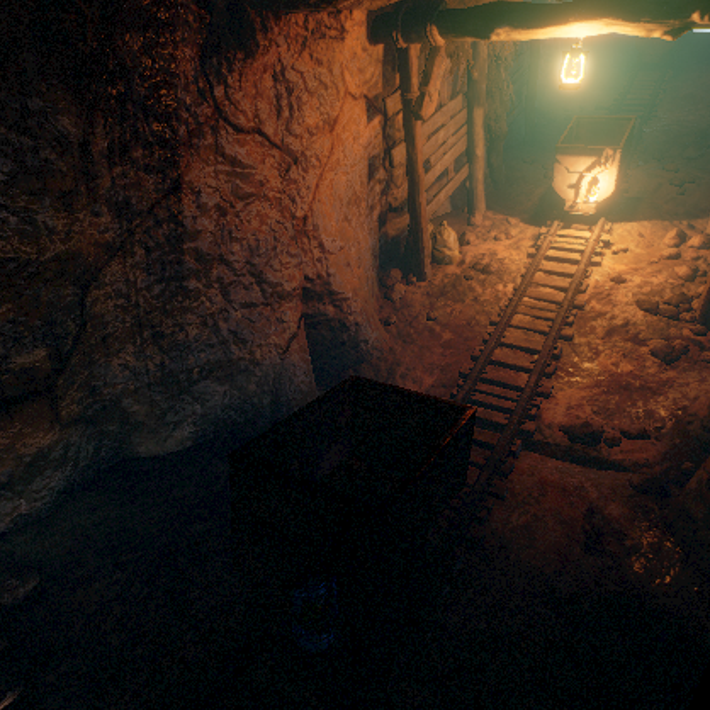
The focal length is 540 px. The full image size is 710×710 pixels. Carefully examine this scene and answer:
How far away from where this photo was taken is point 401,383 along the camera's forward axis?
24.5 feet

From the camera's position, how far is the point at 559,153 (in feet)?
30.1

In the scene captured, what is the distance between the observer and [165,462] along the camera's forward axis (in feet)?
19.0

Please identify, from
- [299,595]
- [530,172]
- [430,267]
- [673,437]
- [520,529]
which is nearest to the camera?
[299,595]

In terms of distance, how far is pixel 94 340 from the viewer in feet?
15.9

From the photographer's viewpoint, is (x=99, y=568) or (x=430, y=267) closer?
(x=99, y=568)

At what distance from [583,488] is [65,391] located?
5006 mm

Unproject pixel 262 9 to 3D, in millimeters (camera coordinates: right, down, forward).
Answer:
(-799, -2987, 4678)

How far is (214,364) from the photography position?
609 centimetres

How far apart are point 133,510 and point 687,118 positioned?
14.7 meters

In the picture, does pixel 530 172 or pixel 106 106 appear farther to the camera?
pixel 530 172

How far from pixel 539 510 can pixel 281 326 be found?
3.49 meters

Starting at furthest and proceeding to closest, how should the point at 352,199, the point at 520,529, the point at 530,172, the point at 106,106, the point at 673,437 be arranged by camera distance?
the point at 530,172 > the point at 352,199 > the point at 673,437 > the point at 520,529 > the point at 106,106

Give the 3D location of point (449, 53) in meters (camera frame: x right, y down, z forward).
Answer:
(1.32, -4.23, 7.61)

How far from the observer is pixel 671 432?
6.04 m

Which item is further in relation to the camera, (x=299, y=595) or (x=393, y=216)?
(x=393, y=216)

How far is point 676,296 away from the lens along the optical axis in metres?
7.63

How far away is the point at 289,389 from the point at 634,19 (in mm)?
5345

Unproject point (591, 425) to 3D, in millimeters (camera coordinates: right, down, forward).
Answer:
(2703, 802, 6227)

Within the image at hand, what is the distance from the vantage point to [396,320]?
8567mm

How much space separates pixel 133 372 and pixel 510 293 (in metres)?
5.74

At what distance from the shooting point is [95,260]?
14.8ft

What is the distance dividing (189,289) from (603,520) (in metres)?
4.62
